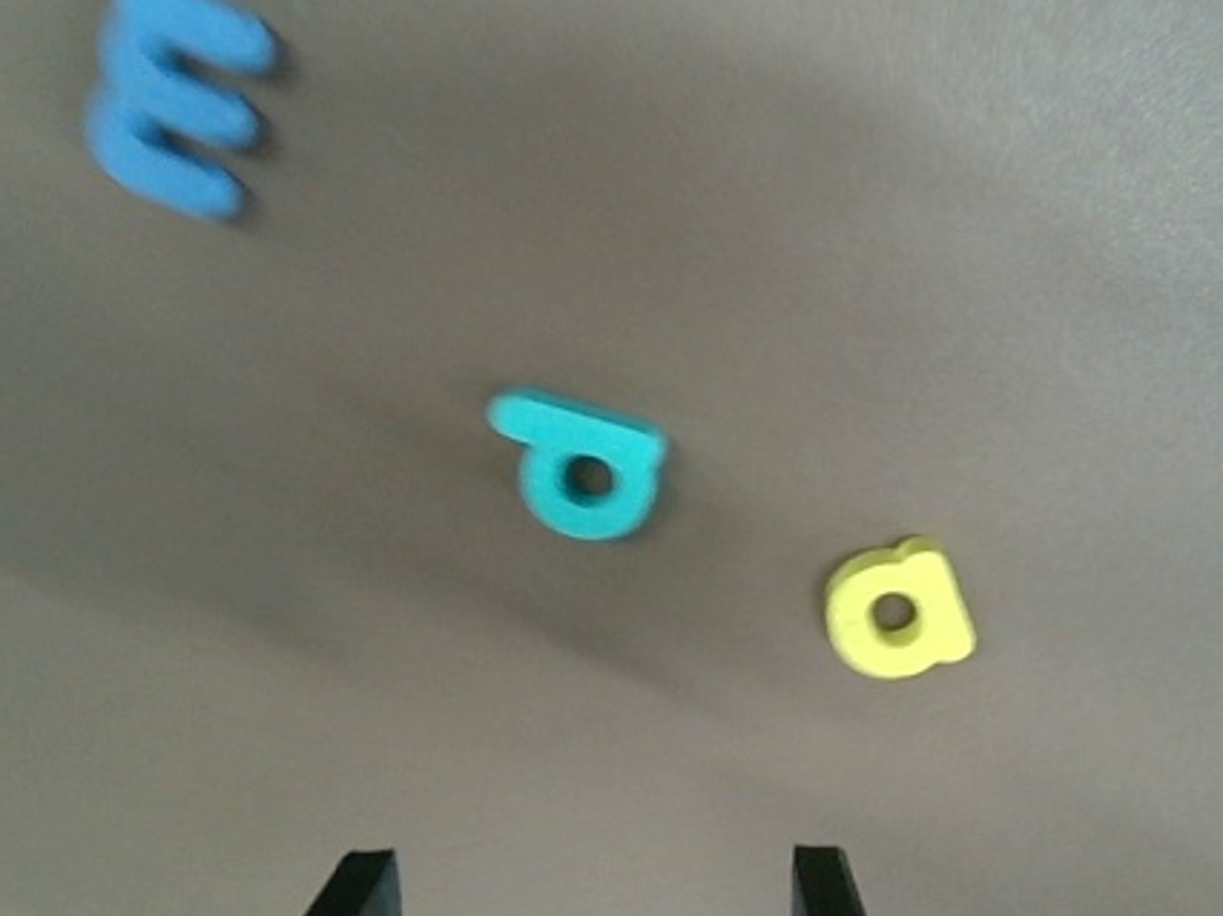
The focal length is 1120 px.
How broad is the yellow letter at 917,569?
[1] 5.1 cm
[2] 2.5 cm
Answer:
2
